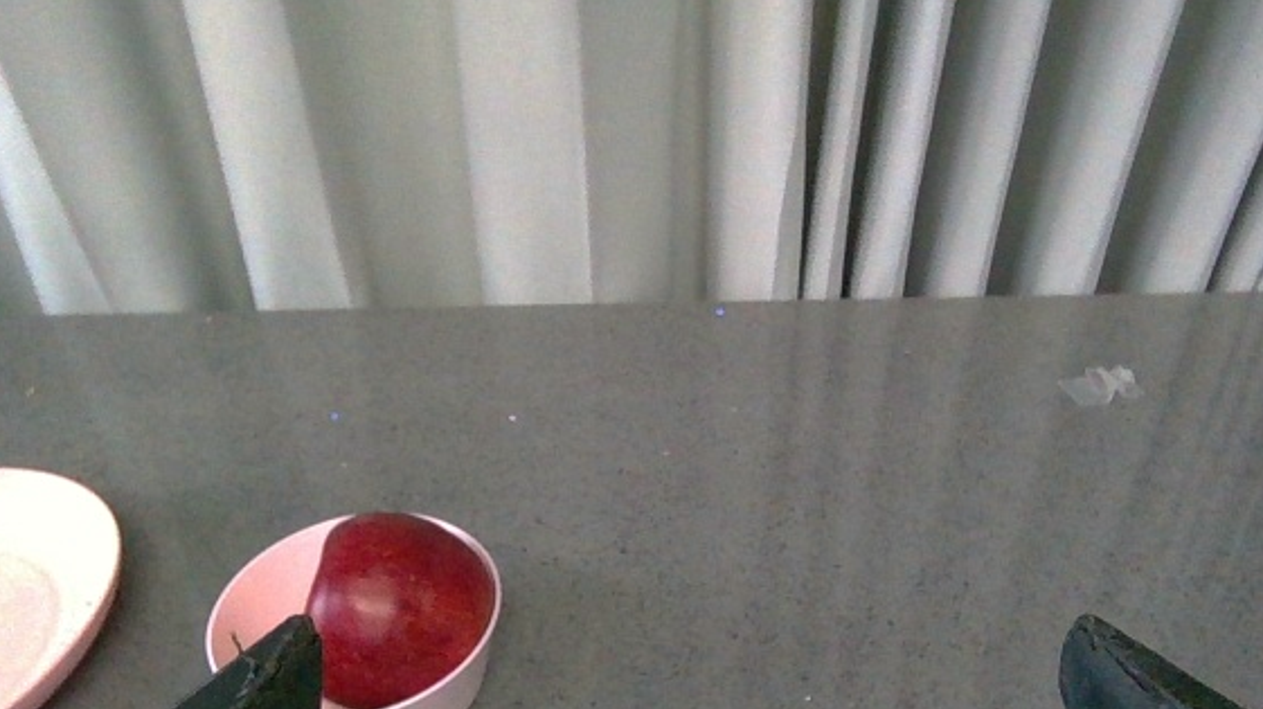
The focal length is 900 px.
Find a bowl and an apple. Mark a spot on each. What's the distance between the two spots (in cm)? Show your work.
Bowl: at (269, 588), depth ≈ 41.3 cm
Apple: at (404, 597), depth ≈ 34.5 cm
Difference across the image ≈ 7.9 cm
Depth difference = 41.3 - 34.5 = 6.8 cm
Distance = √(difference across the image² + depth difference²) = √(7.9² + 6.8²) = 10.4 cm
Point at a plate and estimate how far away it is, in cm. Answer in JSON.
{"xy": [10, 552], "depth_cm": 47.1}
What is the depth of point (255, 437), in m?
0.575
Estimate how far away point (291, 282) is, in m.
0.727
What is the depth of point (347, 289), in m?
0.731
